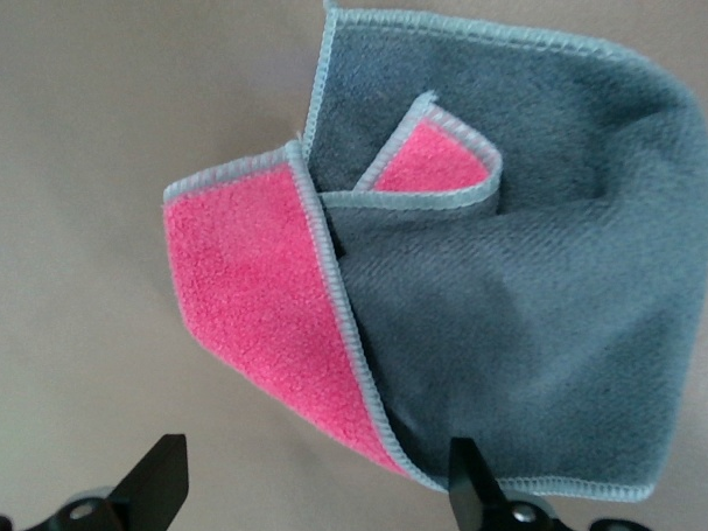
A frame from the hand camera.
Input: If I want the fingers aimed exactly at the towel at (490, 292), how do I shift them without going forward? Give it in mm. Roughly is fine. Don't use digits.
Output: Fifty-four millimetres right, then fifty-nine millimetres up
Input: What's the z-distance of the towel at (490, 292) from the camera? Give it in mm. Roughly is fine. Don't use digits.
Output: One hundred forty-three millimetres
